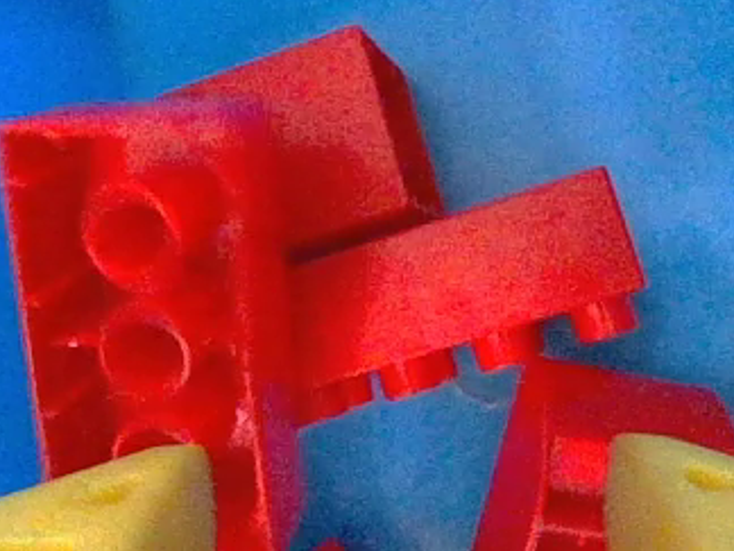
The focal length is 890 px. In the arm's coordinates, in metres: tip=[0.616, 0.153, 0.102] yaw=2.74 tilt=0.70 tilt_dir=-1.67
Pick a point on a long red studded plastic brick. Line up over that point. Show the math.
Long red studded plastic brick: pixel (476, 277)
Where the gripper would land: (505, 425)
Offset right in the image ≈ 0.002 m
Offset up in the image ≈ 0.024 m
Image right, in the arm's axes = (cos(yaw), sin(yaw)) = (cos(2.74), sin(2.74)) = (-0.920, 0.391)
Image up, in the arm's axes = (-sin(yaw), cos(yaw)) = (-0.391, -0.920)
Move = offset right × image right + offset up × image up = 0.002 × (-0.920, 0.391) + 0.024 × (-0.391, -0.920) = (-0.011, -0.021) m
Goal = tip + move = (0.616, 0.153) + (-0.011, -0.021) = (0.605, 0.132) m
Length of the move = √((-0.011)² + (-0.021)²) = 0.024 m
Lined up before moving (within 0.02 m)? 0.024 ≥ 0.02, so no
